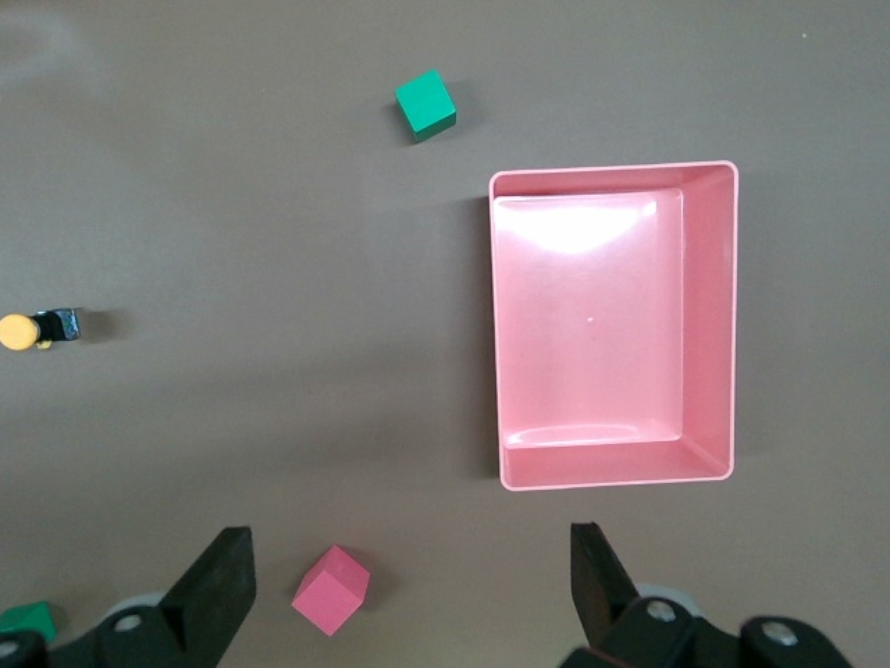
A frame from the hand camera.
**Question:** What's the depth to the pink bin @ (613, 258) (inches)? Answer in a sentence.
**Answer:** The camera depth at the pink bin @ (613, 258) is 24.4 in.

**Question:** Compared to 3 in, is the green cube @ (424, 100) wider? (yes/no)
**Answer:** No

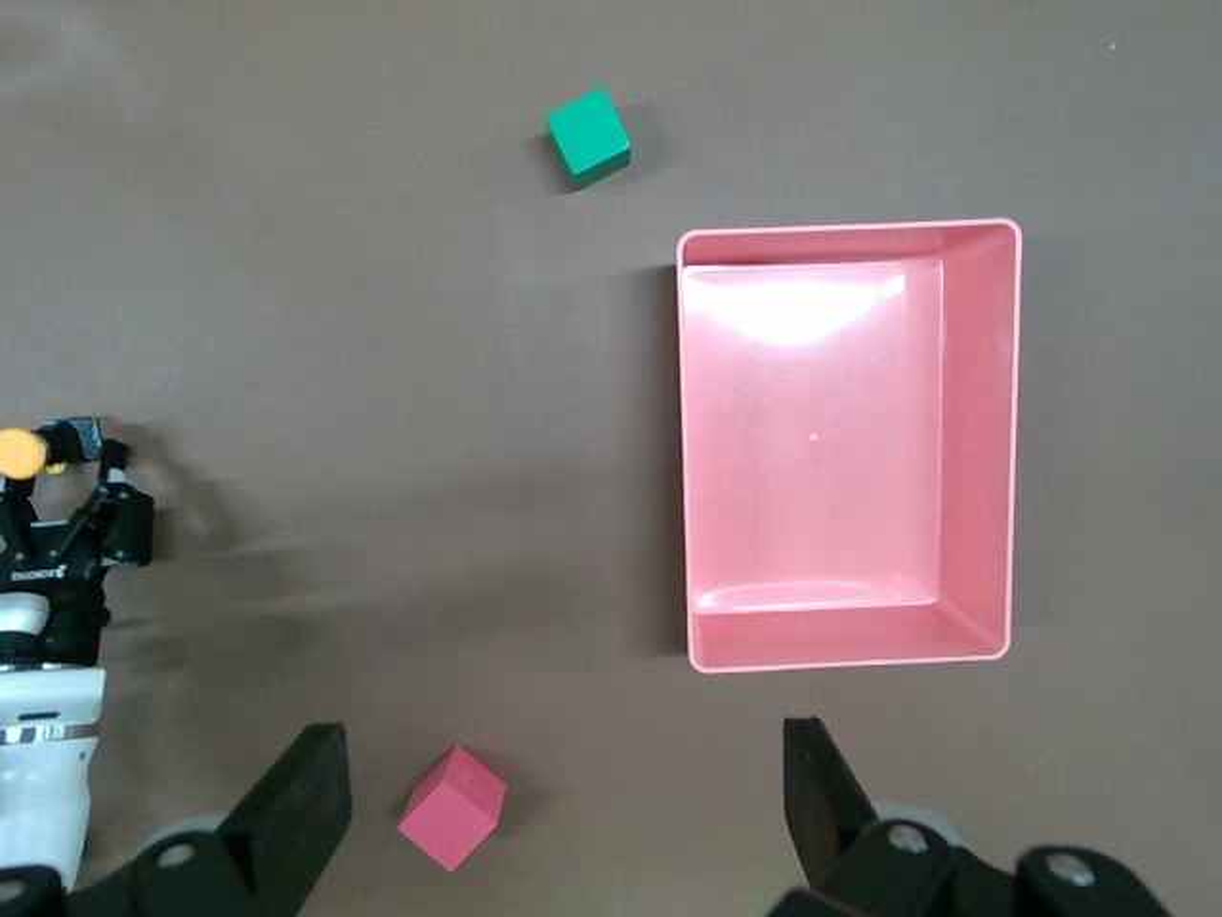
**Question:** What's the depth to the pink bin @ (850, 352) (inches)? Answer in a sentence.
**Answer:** The camera depth at the pink bin @ (850, 352) is 24.2 in.

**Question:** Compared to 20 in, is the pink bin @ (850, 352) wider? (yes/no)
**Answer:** No

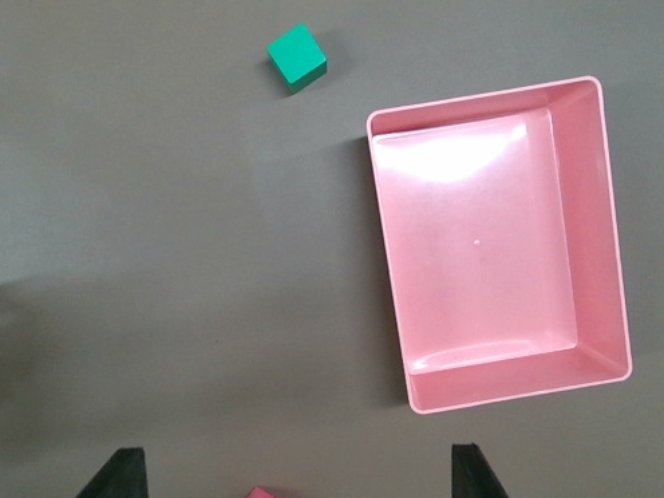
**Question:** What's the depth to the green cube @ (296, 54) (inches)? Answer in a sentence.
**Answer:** The camera depth at the green cube @ (296, 54) is 22.1 in.

